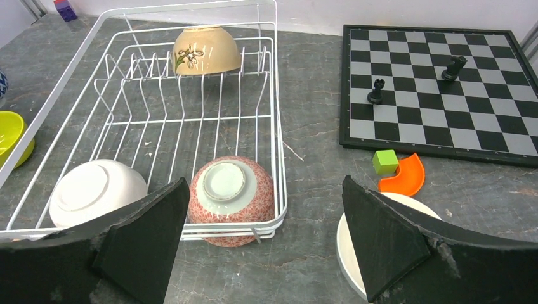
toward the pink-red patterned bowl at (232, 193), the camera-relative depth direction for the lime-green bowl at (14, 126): closer
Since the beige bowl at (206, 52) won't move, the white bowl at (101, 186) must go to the right in the image to meet it.
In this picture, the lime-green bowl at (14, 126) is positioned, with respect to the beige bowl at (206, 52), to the left.
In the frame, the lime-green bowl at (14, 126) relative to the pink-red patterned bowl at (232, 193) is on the left.
